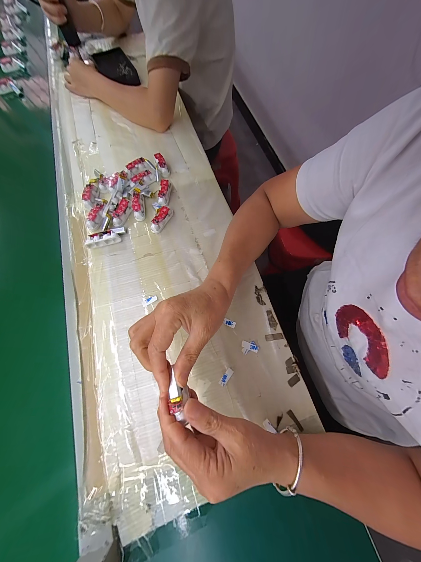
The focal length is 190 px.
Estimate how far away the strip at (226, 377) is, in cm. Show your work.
Opposite edges: (231, 369), (220, 385)
Real span ≈ 3.0 cm
Span in pixels = sqrt((231 - 220)^2 + (385 - 369)^2) = 19 px
Distance = focal length * real span / span in pixels = 190 * 3.0 / 19 = 30.0 cm
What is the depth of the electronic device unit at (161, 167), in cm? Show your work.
Opposite edges: (156, 153), (166, 178)
Real span ≈ 6.0 cm
Span in pixels = sqrt((166 - 156)^2 + (178 - 153)^2) = 27 px
Distance = focal length * real span / span in pixels = 190 * 6.0 / 27 = 42.2 cm
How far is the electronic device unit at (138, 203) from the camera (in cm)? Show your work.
Opposite edges: (136, 188), (139, 221)
Real span ≈ 6.6 cm
Span in pixels = sqrt((139 - 136)^2 + (221 - 188)^2) = 33 px
Distance = focal length * real span / span in pixels = 190 * 6.6 / 33 = 38.0 cm
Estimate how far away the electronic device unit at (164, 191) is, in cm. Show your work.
Opposite edges: (167, 179), (161, 206)
Real span ≈ 5.8 cm
Span in pixels = sqrt((167 - 161)^2 + (206 - 179)^2) = 28 px
Distance = focal length * real span / span in pixels = 190 * 5.8 / 28 = 39.4 cm
